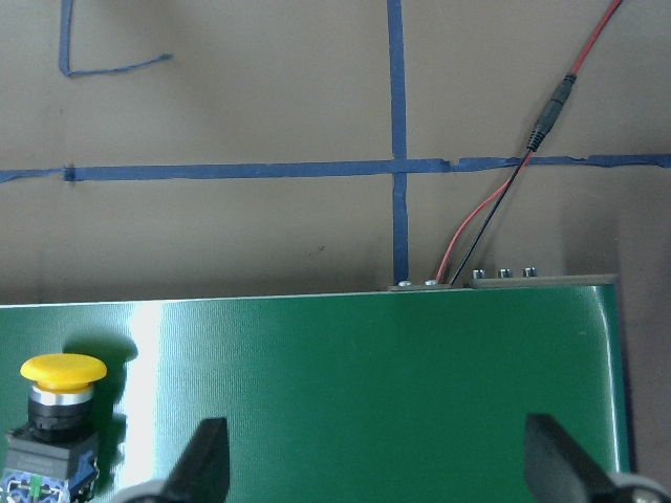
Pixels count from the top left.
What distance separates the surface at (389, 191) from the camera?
0.340 m
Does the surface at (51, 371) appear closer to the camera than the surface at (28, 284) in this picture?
yes
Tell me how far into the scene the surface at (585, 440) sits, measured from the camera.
0.257 m
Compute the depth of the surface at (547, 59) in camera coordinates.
0.343 m
